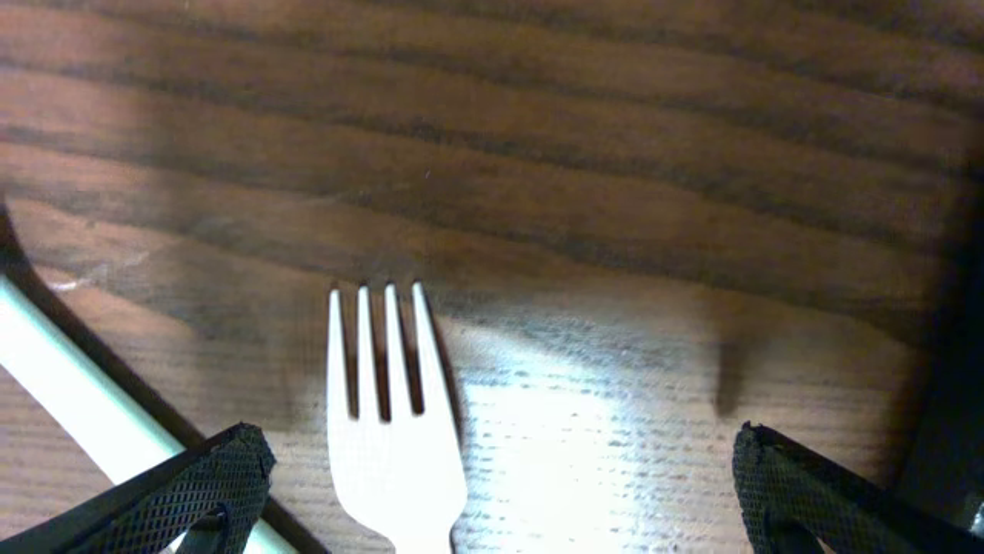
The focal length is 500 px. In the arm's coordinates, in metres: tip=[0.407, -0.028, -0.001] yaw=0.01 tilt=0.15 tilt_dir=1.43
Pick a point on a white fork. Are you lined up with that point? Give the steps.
White fork: at (394, 459)
Spot straight below the gripper: (490, 425)
Offset right in the picture ≈ -0.020 m
Offset up in the picture ≈ -0.008 m
Picture right, in the arm's axes = (cos(yaw), sin(yaw)) = (cos(0.01), sin(0.01)) = (1.000, 0.010)
Picture up, in the arm's axes = (-sin(yaw), cos(yaw)) = (-0.010, 1.000)
Move = offset right * picture right + offset up * picture up = -0.020 * (1.000, 0.010) + (-0.008) * (-0.010, 1.000) = (-0.020, -0.008) m
Goal = tip + move = (0.407, -0.028) + (-0.020, -0.008) = (0.387, -0.036) m
Distance to move = sqrt((-0.020)^2 + (-0.008)^2) = 0.022 m
Lined up (within 0.02 m)? 0.022 >= 0.02, so no
